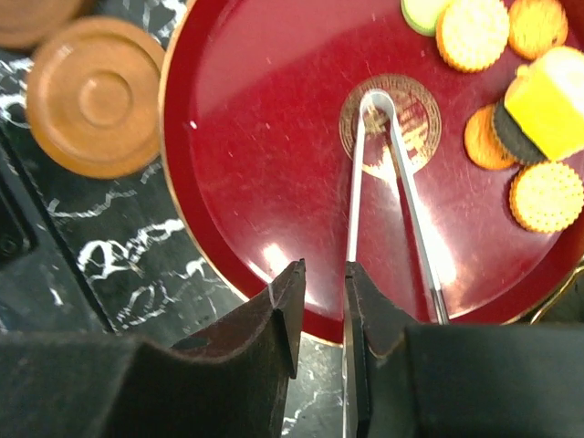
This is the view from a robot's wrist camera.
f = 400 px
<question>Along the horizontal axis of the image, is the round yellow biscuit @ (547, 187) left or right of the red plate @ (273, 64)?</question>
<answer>right</answer>
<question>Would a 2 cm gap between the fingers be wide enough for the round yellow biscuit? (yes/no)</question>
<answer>no</answer>
